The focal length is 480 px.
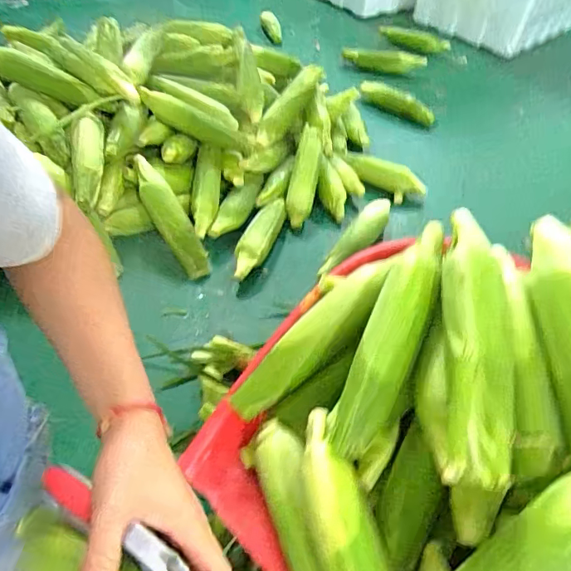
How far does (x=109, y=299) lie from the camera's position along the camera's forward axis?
37.6 cm

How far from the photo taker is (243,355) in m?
0.694

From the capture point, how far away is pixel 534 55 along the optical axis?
1.725m

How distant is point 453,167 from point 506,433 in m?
1.293

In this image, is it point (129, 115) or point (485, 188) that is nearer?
point (129, 115)

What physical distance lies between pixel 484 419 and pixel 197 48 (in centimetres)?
105.2

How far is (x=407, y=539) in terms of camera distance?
1.503 ft

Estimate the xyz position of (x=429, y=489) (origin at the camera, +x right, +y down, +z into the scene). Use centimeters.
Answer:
(14.4, 20.4, 47.7)

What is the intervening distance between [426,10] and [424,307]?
6.131 feet

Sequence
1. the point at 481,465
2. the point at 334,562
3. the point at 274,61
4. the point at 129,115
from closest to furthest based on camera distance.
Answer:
the point at 481,465 → the point at 334,562 → the point at 129,115 → the point at 274,61

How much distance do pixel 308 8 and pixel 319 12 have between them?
80 mm

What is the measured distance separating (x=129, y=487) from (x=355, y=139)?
103.4cm

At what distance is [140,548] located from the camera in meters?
0.283

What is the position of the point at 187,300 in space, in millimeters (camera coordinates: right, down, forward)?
(-171, 25, 827)

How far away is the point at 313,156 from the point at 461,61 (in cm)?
102.8

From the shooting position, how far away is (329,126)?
105.6 centimetres

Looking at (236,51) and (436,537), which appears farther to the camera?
(236,51)

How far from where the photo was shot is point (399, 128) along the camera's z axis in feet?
4.707

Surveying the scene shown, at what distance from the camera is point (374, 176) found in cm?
106.6

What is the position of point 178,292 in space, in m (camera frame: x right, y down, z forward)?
(-0.188, 0.012, 0.838)

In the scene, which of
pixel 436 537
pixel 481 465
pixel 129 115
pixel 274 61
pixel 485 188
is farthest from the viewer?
pixel 485 188

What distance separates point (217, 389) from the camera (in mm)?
660

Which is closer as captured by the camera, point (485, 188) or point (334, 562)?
point (334, 562)
